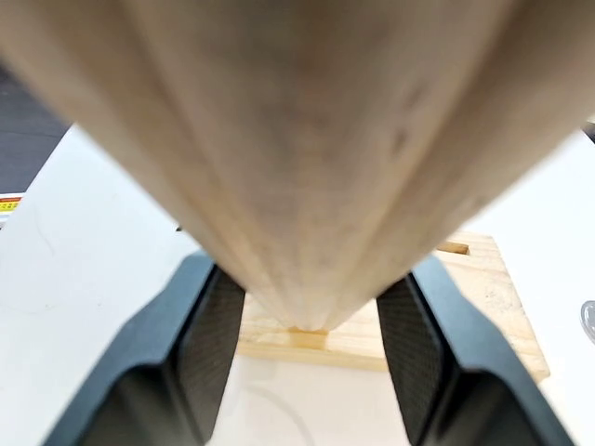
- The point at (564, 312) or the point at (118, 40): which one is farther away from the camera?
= point at (564, 312)
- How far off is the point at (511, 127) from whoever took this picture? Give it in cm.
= 4.0
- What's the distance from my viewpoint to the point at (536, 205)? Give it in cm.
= 29.6
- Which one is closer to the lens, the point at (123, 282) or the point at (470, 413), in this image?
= point at (470, 413)
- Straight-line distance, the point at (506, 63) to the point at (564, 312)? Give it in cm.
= 28.4
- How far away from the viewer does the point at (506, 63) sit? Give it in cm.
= 3.5
